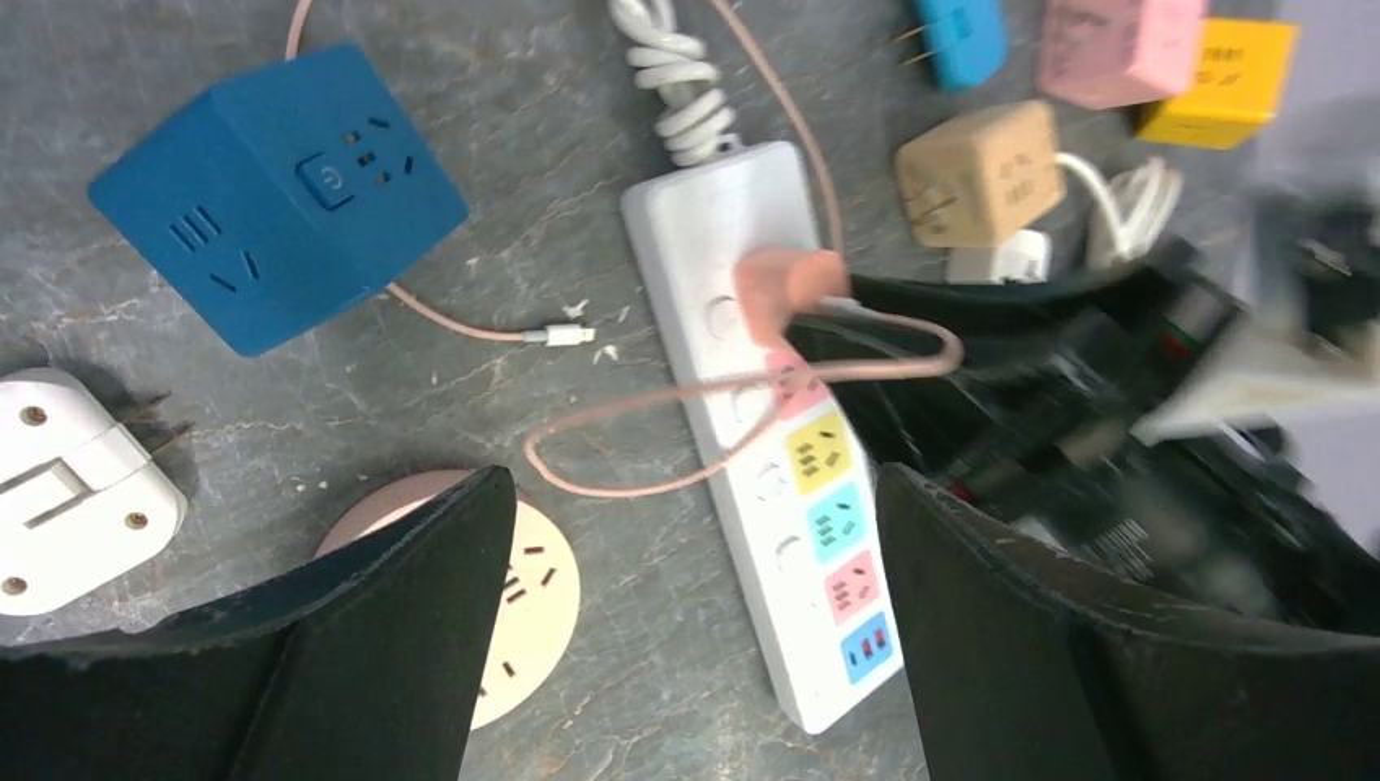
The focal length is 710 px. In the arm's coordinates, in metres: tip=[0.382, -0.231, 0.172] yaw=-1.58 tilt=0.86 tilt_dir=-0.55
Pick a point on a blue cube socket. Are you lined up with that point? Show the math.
Blue cube socket: pixel (277, 187)
Spot straight below the gripper: (492, 381)
Offset right in the image ≈ -0.070 m
Offset up in the image ≈ 0.064 m
Image right, in the arm's axes = (cos(yaw), sin(yaw)) = (cos(-1.58), sin(-1.58)) = (-0.009, -1.000)
Image up, in the arm's axes = (-sin(yaw), cos(yaw)) = (1.000, -0.009)
Move = offset right × image right + offset up × image up = -0.070 × (-0.009, -1.000) + 0.064 × (1.000, -0.009) = (0.065, 0.069) m
Goal = tip + move = (0.382, -0.231) + (0.065, 0.069) = (0.447, -0.162) m
Distance to move = √(0.065² + 0.069²) = 0.095 m
Lined up (within 0.02 m)? 0.095 ≥ 0.02, so no
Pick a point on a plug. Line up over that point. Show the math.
Plug: pixel (786, 290)
Spot straight below the gripper: (492, 381)
Offset right in the image ≈ 0.097 m
Offset up in the image ≈ 0.036 m
Image right, in the arm's axes = (cos(yaw), sin(yaw)) = (cos(-1.58), sin(-1.58)) = (-0.009, -1.000)
Image up, in the arm's axes = (-sin(yaw), cos(yaw)) = (1.000, -0.009)
Move = offset right × image right + offset up × image up = 0.097 × (-0.009, -1.000) + 0.036 × (1.000, -0.009) = (0.035, -0.097) m
Goal = tip + move = (0.382, -0.231) + (0.035, -0.097) = (0.417, -0.328) m
Distance to move = √(0.035² + (-0.097)²) = 0.103 m
Lined up already (within 0.02 m)? 0.103 ≥ 0.02, so no
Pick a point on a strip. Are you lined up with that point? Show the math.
Strip: pixel (716, 212)
Spot straight below the gripper: (492, 381)
Offset right in the image ≈ 0.088 m
Offset up in the image ≈ 0.067 m
Image right, in the arm's axes = (cos(yaw), sin(yaw)) = (cos(-1.58), sin(-1.58)) = (-0.009, -1.000)
Image up, in the arm's axes = (-sin(yaw), cos(yaw)) = (1.000, -0.009)
Move = offset right × image right + offset up × image up = 0.088 × (-0.009, -1.000) + 0.067 × (1.000, -0.009) = (0.066, -0.089) m
Goal = tip + move = (0.382, -0.231) + (0.066, -0.089) = (0.448, -0.320) m
Distance to move = √(0.066² + (-0.089)²) = 0.111 m
Lined up (within 0.02 m)? 0.111 ≥ 0.02, so no
